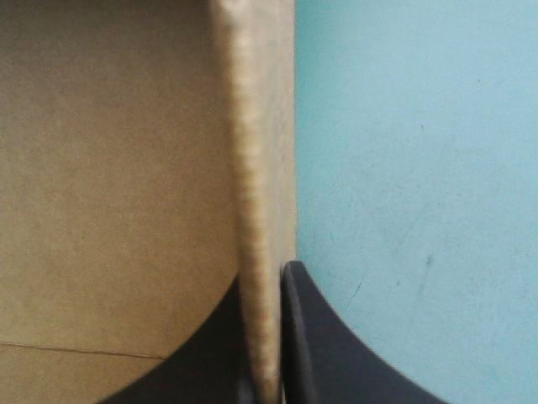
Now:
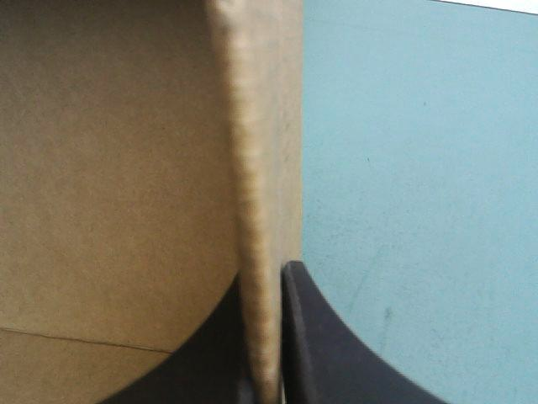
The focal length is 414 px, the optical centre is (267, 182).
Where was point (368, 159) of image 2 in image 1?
[422, 125]
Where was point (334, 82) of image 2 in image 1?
[395, 55]
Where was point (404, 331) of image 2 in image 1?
[443, 276]
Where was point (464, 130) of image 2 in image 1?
[516, 105]
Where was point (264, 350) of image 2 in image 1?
on the gripper
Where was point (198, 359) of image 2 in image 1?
on the gripper
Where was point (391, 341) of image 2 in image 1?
[430, 284]
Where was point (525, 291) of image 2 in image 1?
out of view
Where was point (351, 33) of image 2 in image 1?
[415, 10]
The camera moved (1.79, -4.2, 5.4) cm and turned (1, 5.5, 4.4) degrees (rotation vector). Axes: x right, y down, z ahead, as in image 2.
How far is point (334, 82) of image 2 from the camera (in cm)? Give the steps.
In image 1: (395, 55)
Lens distortion: small
Corrected for the turn = (395, 55) rotated by (-1, -5.5, -4.4) degrees = (343, 58)
Parallax in y = 58 - 82 = -24 px
Pixels from centre = 58 - 182 = -124 px
Depth = (focal length * move down - pixels from centre * move ahead) / parallax = (414 * (-4.2) - (-124) * 5.4) / (-24) = (-1738.8 - (-669.6)) / (-24) = -1069.2 / (-24) = 44.6 cm
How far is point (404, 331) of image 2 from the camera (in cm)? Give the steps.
In image 1: (443, 276)
Lens distortion: small
Corrected for the turn = (443, 276) rotated by (-1, -5.5, -4.4) degrees = (405, 268)
Parallax in y = 268 - 331 = -63 px
Pixels from centre = 268 - 182 = 86 px
Depth = (focal length * move down - pixels from centre * move ahead) / parallax = (414 * (-4.2) - 86 * 5.4) / (-63) = (-1738.8 - 464.4) / (-63) = -2203.2 / (-63) = 35.0 cm
